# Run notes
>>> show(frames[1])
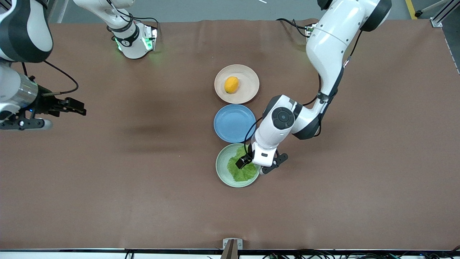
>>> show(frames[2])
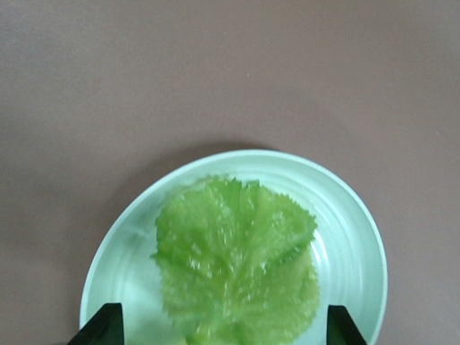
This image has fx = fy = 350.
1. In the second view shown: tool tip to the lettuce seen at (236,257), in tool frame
right by 4 mm; up by 19 mm; forward by 51 mm
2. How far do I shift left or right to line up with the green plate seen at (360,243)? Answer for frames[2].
right by 89 mm
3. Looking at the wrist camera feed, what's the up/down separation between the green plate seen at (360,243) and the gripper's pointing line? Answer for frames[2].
up by 21 mm
